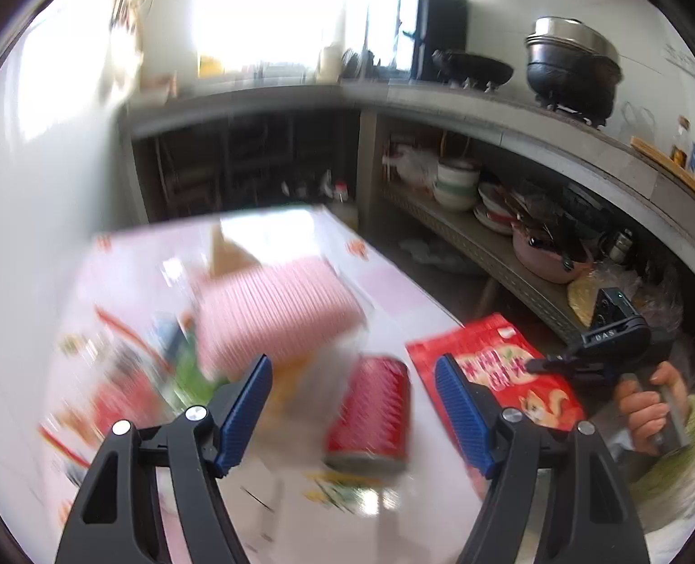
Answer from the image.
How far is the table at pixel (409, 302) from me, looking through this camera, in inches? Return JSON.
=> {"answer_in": 14.7}
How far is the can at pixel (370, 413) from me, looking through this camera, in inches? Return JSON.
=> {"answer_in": 7.1}
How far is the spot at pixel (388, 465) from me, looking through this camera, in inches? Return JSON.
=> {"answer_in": 6.6}
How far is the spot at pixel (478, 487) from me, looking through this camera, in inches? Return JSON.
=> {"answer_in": 7.0}
